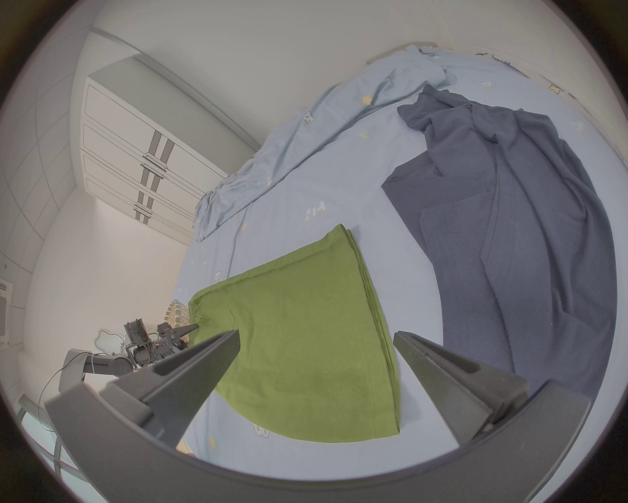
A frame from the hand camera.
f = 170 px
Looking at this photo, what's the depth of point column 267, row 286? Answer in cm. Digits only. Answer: 31.7
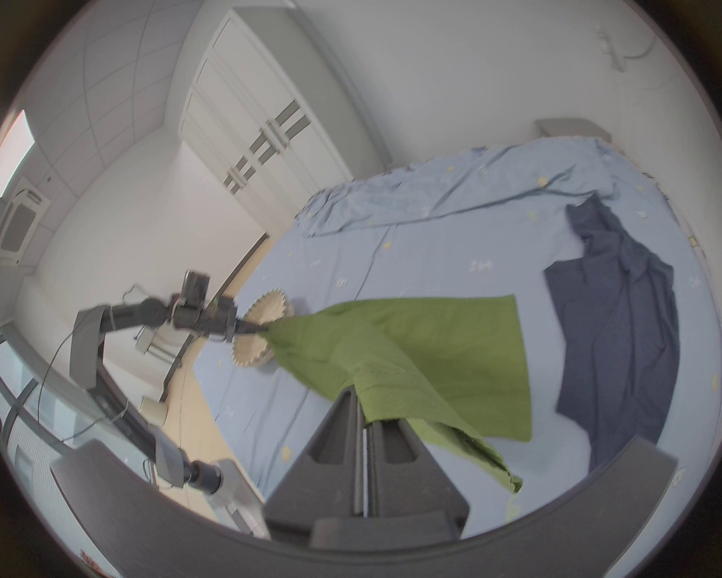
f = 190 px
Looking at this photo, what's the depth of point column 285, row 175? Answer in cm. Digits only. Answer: 141.5
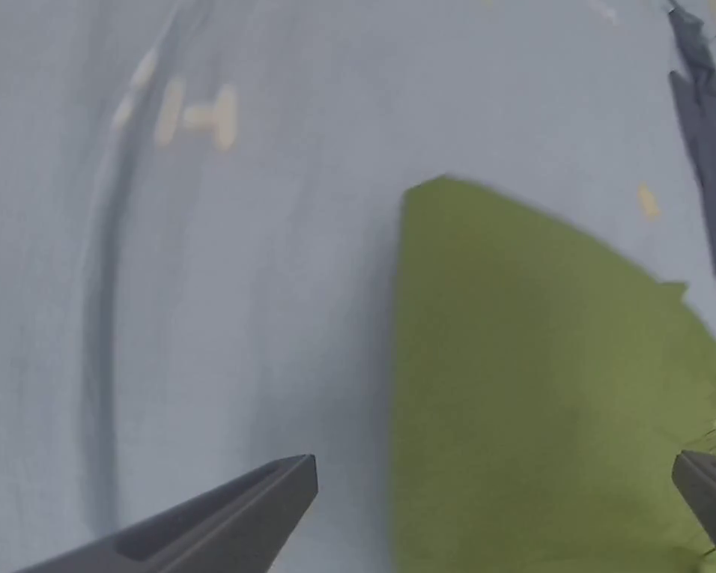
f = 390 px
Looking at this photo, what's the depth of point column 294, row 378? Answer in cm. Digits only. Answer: 14.4
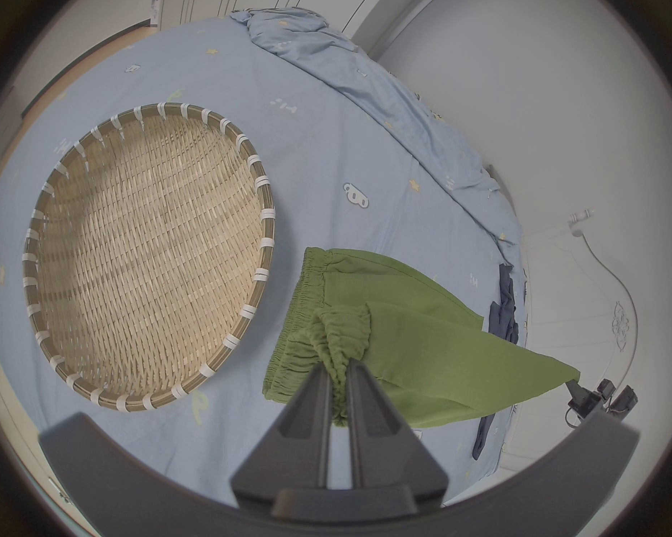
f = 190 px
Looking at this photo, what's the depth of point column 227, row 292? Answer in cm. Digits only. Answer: 17.2
